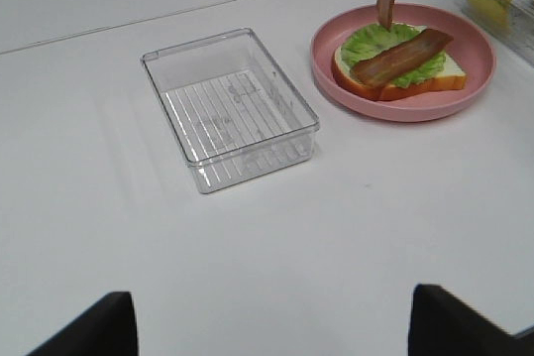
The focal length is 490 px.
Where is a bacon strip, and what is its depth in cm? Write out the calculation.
Location: (377, 70)
Edges: (358, 80), (449, 35)
Size in pixels = sqrt((449 - 358)^2 + (80 - 35)^2) = 102 px
Actual size: about 12.1 cm
Depth = focal length * actual size / size in pixels = 490 * 12.1 / 102 = 58.1 cm
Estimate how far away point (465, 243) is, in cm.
42.9
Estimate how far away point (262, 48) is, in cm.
54.7
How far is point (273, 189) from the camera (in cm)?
47.6
